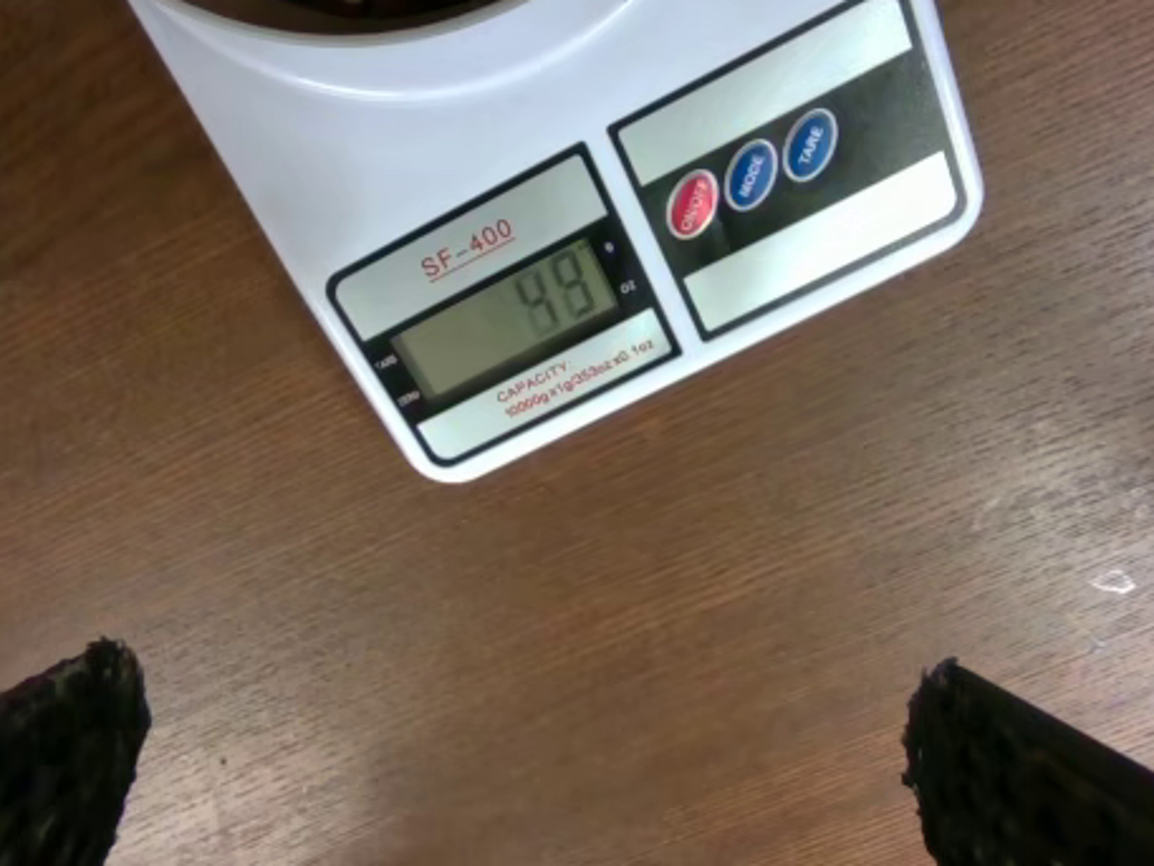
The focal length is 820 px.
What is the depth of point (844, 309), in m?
0.212
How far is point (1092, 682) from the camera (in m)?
0.242
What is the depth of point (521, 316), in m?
0.196
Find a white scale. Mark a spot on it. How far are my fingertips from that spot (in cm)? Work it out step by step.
Where the fingertips would meet: at (534, 704), depth ≈ 9.5 cm
White scale: at (582, 180), depth ≈ 18.5 cm
Forward = object depth − fingertip depth = 18.5 − 9.5 = 9.0 cm
Right of the fingertips ≈ 1.0 cm
Down from the fingertips ≈ -8.6 cm
Total distance = √(forward² + right² + down²) = √(9.0² + 1.0² + (-8.6)²) = 12.5 cm
